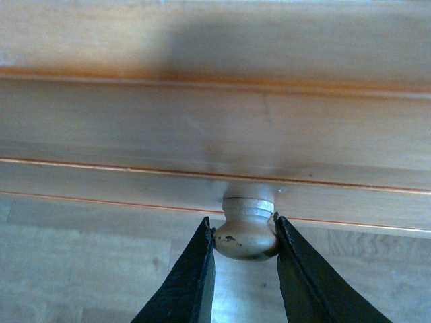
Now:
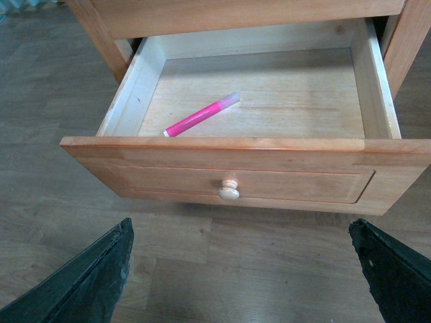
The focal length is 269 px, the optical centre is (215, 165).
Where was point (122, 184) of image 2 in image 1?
out of view
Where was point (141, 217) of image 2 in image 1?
[57, 237]
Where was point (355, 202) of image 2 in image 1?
out of view
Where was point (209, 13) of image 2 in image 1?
out of view
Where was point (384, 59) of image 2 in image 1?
out of view
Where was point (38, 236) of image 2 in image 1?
out of view
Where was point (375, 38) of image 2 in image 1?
out of view
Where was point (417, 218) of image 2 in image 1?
out of view
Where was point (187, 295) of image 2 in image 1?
out of view
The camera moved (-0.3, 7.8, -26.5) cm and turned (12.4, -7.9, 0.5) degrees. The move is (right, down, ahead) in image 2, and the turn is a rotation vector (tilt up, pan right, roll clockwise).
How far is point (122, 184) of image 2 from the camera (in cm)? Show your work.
Match in image 1: out of view, so can't triangulate
Estimated depth ≈ 37.6 cm
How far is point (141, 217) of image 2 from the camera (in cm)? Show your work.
Match in image 1: (57, 237)
Lens distortion: small
With the camera's turn undone = (57, 237) rotated by (-12.4, 7.9, -0.5) degrees = (94, 298)
Parallax in y = 298 − 217 = 81 px
Pixels from centre = 298 − 165 = 133 px
Depth = (focal length × move down − pixels from centre × move ahead) ÷ parallax = (269 × 7.8 − 133 × (-26.5)) ÷ 81 = (2098.2 − (-3524.5)) ÷ 81 = 5622.7 ÷ 81 = 69.4 cm
